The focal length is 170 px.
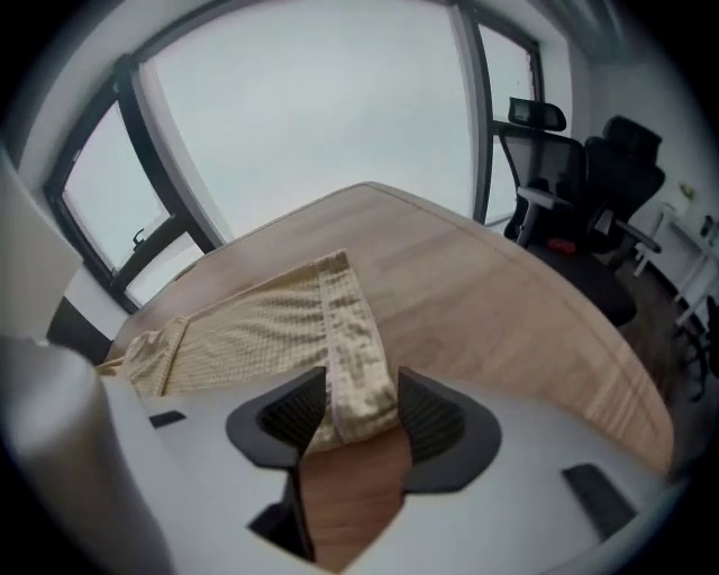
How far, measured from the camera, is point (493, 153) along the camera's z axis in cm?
74.5

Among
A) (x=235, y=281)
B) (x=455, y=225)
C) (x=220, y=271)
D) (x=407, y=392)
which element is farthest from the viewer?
(x=220, y=271)

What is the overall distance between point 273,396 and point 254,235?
468 mm

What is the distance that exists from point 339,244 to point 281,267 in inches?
3.74

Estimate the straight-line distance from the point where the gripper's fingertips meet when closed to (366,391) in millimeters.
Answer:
22

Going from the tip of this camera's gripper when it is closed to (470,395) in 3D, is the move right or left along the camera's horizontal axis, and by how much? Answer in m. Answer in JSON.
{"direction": "right", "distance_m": 0.054}

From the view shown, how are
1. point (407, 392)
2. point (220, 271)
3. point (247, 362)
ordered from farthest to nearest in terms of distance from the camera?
1. point (220, 271)
2. point (247, 362)
3. point (407, 392)

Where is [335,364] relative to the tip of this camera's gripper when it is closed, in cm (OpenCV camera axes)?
(-1.2, 0.8, 1.5)

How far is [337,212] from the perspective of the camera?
346 millimetres

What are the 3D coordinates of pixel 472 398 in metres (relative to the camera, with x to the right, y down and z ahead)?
(0.047, 0.047, 0.055)

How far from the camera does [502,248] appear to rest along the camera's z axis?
0.162 metres

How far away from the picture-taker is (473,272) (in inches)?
5.89

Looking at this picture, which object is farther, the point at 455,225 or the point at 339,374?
the point at 455,225

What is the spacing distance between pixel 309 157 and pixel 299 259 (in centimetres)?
66.8

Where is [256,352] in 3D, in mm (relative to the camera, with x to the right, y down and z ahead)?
(-101, 66, 144)

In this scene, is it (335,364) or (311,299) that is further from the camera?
(311,299)

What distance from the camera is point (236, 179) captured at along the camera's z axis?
581 millimetres

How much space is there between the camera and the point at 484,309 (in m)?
0.121

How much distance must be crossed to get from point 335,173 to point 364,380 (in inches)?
33.49

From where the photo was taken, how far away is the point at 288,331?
15.4 cm

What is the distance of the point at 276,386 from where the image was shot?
2.54 inches

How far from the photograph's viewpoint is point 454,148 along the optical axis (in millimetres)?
752

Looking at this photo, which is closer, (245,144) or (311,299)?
(311,299)

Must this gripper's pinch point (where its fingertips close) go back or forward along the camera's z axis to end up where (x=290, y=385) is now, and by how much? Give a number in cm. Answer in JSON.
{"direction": "back", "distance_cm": 3.9}

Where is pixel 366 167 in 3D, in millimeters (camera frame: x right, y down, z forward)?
(33, -573, 728)

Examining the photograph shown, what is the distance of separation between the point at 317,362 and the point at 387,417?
69 mm

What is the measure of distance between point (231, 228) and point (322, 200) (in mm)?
589
